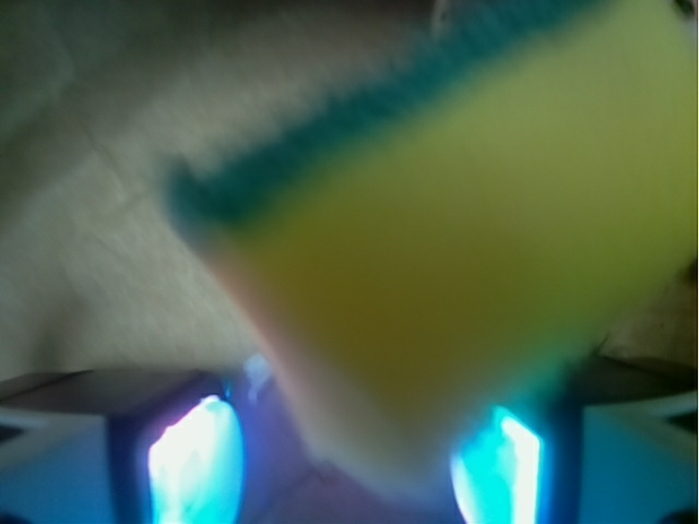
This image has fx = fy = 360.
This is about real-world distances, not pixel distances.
I'm wondering how far the spot at pixel (x=666, y=336) is from the spot at pixel (x=179, y=51).
0.12m
Has the spot at pixel (x=152, y=61) got more than 0.1m of space between it and the camera?
no
Depth to the spot at pixel (x=666, y=336), please.
0.08m
distance from camera to the spot at pixel (x=179, y=51)?
0.07m
Looking at this photo, what's the depth of the spot at pixel (x=145, y=61)?
0.07m
